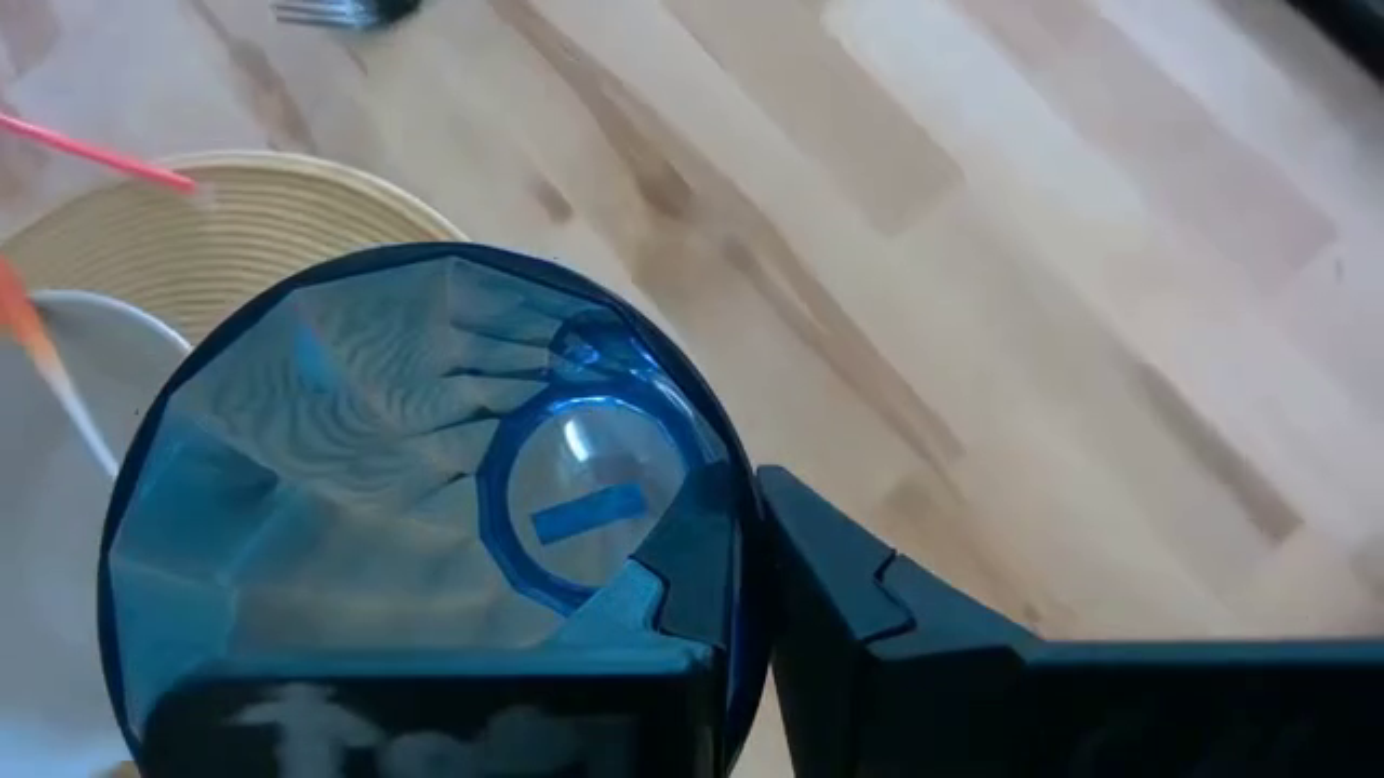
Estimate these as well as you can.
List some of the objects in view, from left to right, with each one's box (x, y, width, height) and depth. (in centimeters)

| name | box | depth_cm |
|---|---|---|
| beige woven round placemat | [0, 151, 465, 190] | 31.5 |
| white bowl | [0, 290, 188, 488] | 25.7 |
| pink straw | [0, 112, 197, 82] | 31.6 |

